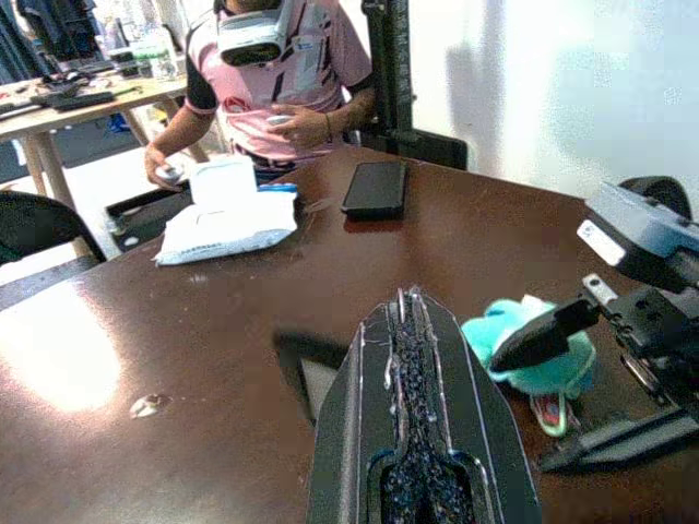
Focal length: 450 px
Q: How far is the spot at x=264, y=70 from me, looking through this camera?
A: 98.9 cm
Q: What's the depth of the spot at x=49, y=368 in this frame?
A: 39.7 cm
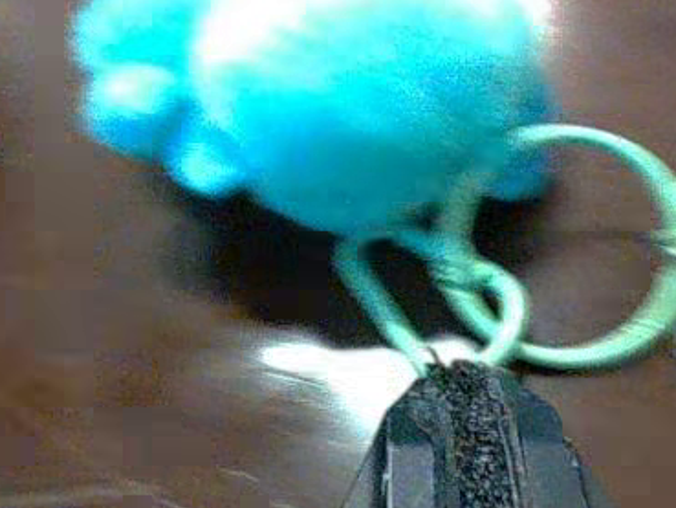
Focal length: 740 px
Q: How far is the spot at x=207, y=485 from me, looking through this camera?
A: 12.4 cm
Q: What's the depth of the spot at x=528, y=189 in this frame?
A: 14.0 cm
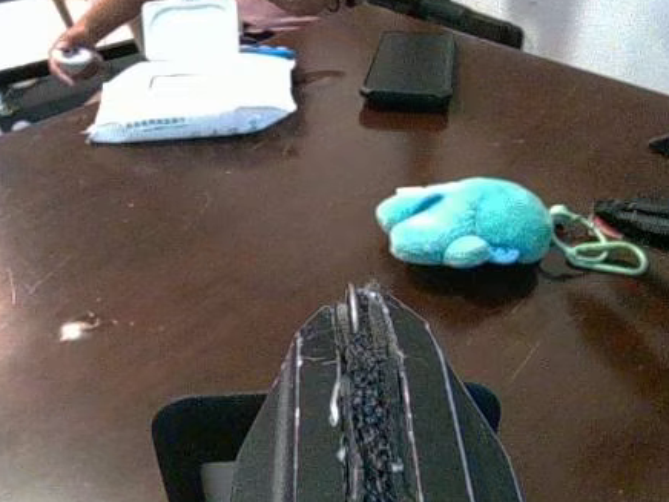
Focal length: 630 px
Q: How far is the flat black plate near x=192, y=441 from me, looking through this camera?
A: 11.0 cm
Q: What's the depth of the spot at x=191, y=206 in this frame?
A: 42.2 cm
